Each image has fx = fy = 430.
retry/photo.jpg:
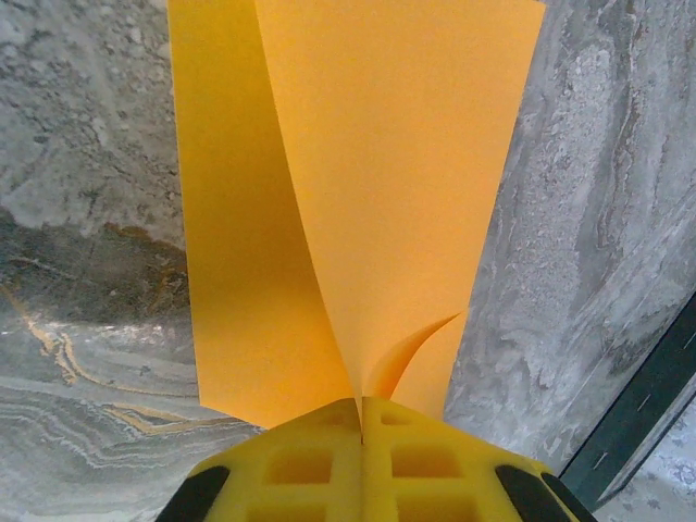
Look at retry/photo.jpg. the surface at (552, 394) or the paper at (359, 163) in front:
paper at (359, 163)
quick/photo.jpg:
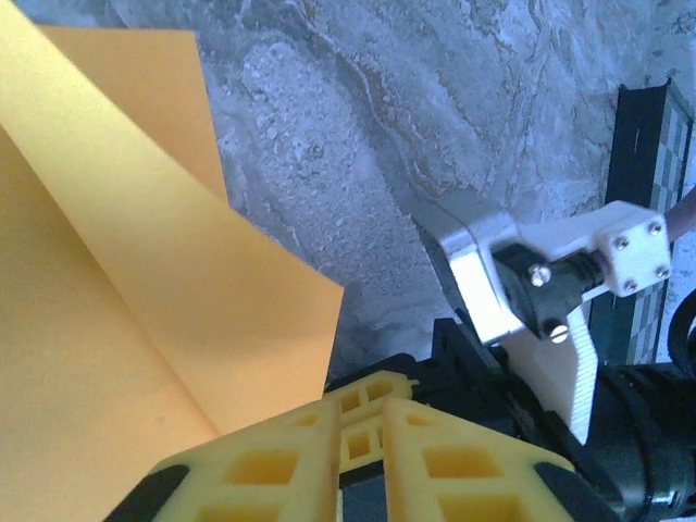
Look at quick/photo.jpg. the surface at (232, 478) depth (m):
0.064
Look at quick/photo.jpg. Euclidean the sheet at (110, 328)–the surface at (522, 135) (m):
0.268
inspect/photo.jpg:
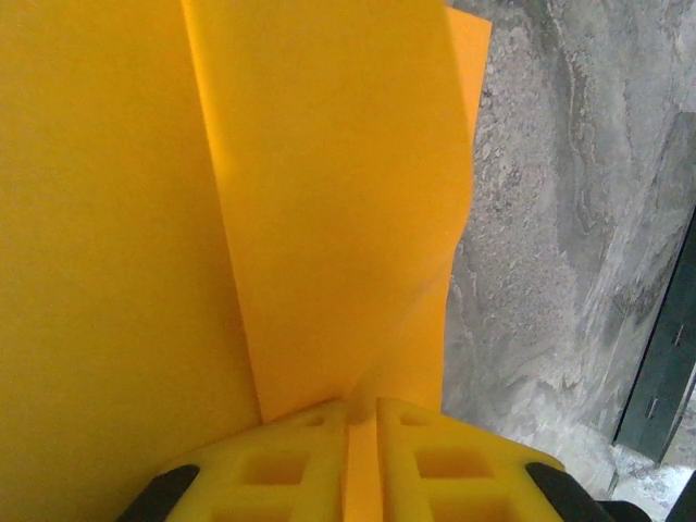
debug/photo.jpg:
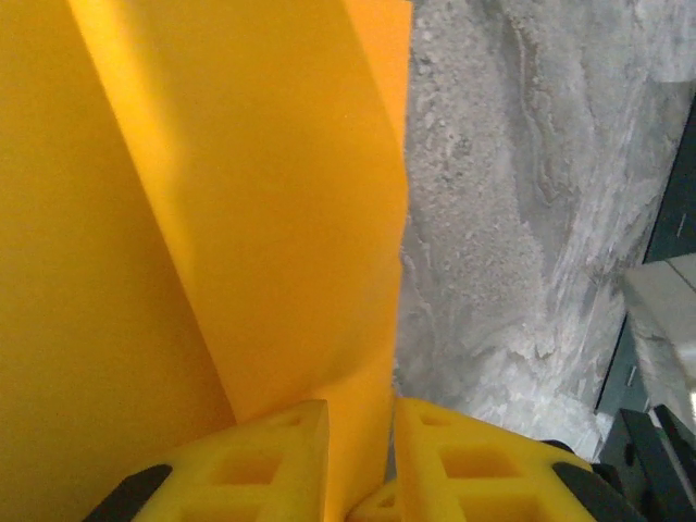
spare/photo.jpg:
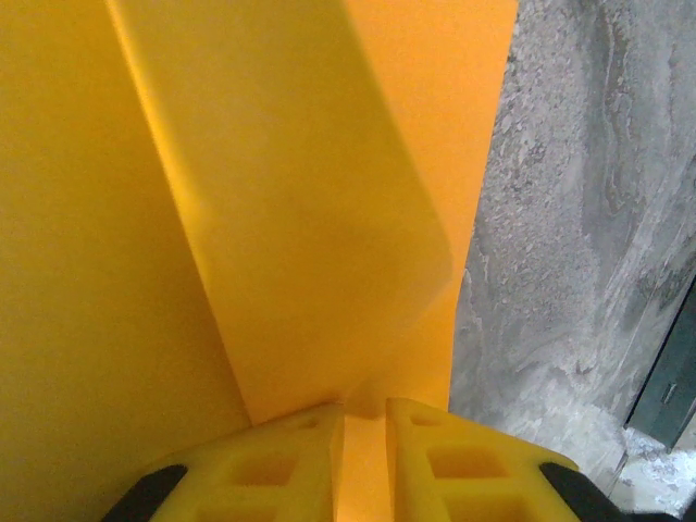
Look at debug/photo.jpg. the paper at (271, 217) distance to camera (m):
0.076
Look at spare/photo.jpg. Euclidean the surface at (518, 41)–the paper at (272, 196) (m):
0.065
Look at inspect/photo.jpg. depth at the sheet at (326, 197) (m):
0.074
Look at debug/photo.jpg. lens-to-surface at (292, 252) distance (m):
0.082
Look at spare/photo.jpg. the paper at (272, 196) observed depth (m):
0.062
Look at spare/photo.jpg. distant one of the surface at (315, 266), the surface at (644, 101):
surface at (644, 101)
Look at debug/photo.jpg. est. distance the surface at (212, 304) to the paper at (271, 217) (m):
0.018
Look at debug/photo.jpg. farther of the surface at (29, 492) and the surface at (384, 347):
surface at (384, 347)
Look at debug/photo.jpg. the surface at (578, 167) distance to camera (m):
0.204
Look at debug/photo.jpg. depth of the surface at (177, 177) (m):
0.063
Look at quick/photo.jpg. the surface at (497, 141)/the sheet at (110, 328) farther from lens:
surface at (497, 141)
